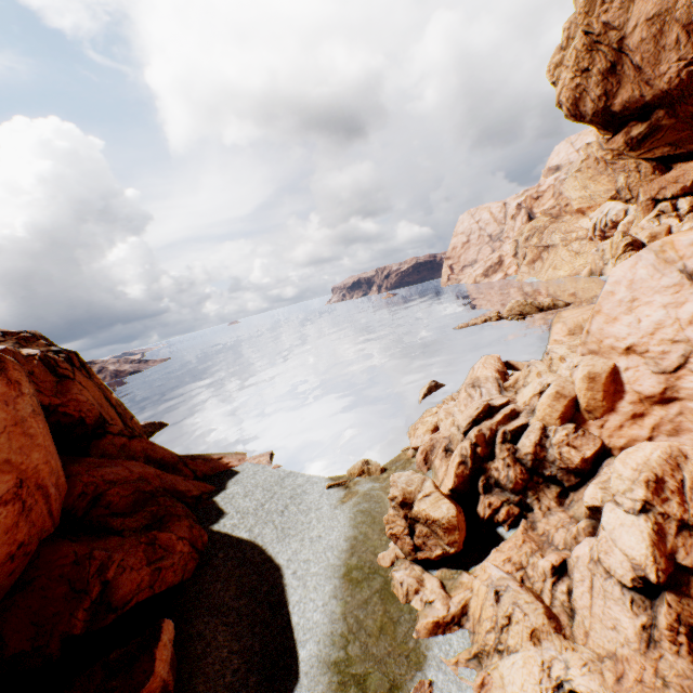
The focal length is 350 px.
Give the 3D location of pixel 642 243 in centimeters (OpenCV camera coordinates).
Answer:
(4984, -1740, 5831)

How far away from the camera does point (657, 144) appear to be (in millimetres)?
33562

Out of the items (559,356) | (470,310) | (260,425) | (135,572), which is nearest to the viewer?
(135,572)

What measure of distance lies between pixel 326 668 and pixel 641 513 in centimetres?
991

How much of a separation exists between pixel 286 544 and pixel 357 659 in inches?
257

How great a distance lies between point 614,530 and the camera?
8664 millimetres

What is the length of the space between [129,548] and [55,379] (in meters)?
15.5

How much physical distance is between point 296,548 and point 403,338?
49353mm

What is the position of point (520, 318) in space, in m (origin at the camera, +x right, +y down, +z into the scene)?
(26.46, -4.20, 52.75)

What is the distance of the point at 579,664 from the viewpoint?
336 inches

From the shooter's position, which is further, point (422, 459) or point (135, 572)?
point (422, 459)

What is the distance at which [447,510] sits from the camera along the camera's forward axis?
527 inches

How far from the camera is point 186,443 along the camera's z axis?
38.3 metres

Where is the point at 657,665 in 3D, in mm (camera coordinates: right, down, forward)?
(6710, 6874, 7469)

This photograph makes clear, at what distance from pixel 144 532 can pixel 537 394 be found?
18909 mm

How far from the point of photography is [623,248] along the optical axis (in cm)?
5756

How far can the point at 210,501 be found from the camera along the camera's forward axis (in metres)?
20.5

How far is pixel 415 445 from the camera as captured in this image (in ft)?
70.0

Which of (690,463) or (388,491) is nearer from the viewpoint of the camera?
(690,463)

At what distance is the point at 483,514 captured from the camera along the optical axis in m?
14.4

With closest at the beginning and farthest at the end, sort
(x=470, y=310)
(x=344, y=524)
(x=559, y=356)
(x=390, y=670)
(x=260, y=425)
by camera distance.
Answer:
(x=390, y=670)
(x=559, y=356)
(x=344, y=524)
(x=260, y=425)
(x=470, y=310)

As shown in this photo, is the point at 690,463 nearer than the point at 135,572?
Yes

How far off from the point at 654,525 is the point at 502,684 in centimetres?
596
